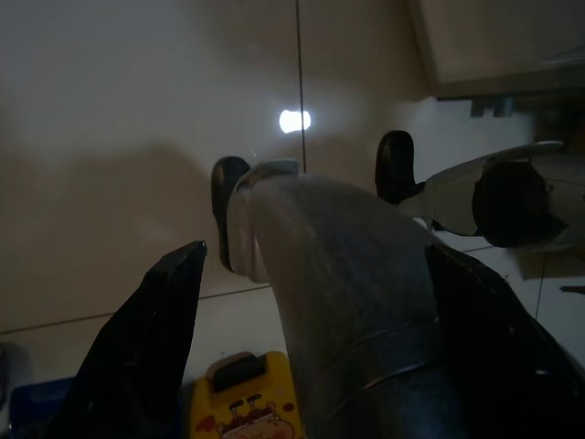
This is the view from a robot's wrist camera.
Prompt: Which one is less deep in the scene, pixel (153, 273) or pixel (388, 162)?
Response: Pixel (153, 273)

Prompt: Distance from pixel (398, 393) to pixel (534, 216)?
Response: 29.8 cm

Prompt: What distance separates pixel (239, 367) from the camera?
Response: 67.0 cm

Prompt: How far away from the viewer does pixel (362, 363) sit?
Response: 10.0 cm

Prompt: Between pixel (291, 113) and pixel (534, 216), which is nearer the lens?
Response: Pixel (534, 216)

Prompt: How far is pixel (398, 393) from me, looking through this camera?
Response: 9.2 cm

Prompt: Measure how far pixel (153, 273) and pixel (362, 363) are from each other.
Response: 5.9 cm

